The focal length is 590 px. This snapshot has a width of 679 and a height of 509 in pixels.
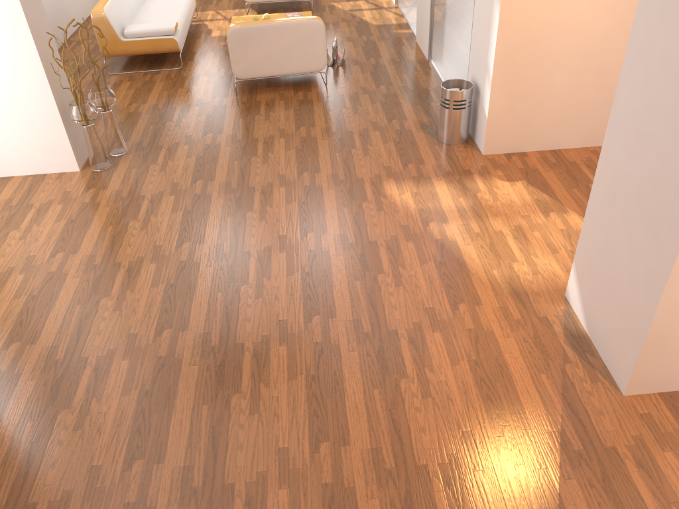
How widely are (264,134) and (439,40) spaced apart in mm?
2077

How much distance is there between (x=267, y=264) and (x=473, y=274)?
1225mm

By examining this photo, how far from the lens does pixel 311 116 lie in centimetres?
525

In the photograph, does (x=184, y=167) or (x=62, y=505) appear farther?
(x=184, y=167)

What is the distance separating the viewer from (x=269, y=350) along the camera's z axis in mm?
3007

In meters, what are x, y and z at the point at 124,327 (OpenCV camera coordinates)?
(-1.17, 0.40, 3.19)

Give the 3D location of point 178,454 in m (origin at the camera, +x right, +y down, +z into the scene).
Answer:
(-0.70, 0.86, 2.54)

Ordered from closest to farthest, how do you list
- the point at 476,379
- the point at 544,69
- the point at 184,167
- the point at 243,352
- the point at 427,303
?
the point at 476,379 < the point at 243,352 < the point at 427,303 < the point at 544,69 < the point at 184,167

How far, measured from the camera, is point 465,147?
4663 millimetres

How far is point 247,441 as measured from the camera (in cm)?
258

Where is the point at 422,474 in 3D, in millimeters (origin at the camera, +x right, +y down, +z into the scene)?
(339, 905, 2414)

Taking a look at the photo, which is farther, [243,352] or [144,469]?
[243,352]

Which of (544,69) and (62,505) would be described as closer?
(62,505)

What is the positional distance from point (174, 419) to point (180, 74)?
179 inches

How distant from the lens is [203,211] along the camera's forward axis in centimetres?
409

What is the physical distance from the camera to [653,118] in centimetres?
227

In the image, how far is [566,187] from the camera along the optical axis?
4.12 metres

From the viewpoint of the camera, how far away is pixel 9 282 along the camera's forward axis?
3550mm

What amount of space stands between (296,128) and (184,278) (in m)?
2.06

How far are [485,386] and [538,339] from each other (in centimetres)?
44

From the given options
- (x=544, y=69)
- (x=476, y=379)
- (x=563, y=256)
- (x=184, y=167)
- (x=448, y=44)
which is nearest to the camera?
(x=476, y=379)

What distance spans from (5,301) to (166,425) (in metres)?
1.46

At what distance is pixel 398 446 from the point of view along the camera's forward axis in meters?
2.53
